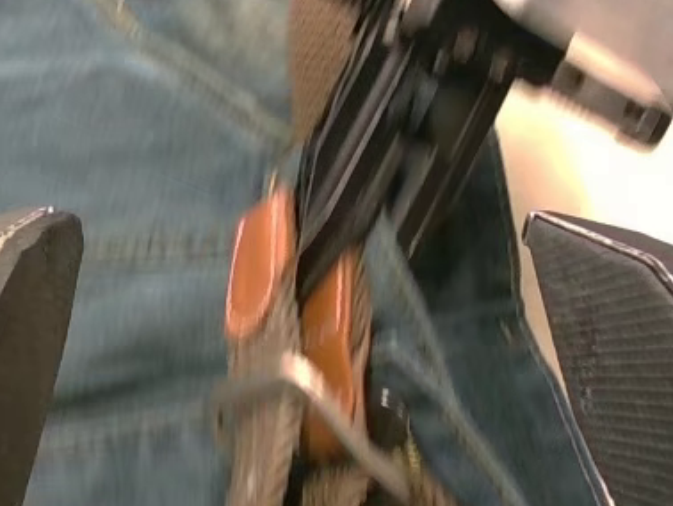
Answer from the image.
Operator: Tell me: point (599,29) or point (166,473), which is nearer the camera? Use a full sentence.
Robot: For point (599,29) versus point (166,473), closer to the camera is point (599,29).
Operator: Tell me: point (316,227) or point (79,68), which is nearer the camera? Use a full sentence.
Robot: For point (316,227) versus point (79,68), closer to the camera is point (316,227).
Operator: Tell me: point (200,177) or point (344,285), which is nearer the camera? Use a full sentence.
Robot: For point (200,177) versus point (344,285), closer to the camera is point (344,285).
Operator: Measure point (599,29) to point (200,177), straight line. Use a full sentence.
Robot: The Euclidean distance from point (599,29) to point (200,177) measures 16.3 centimetres.
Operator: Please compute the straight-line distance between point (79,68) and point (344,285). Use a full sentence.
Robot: The distance of point (79,68) from point (344,285) is about 16.0 centimetres.
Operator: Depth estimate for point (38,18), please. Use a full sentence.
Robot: Point (38,18) lies at roughly 27.4 centimetres from the camera.
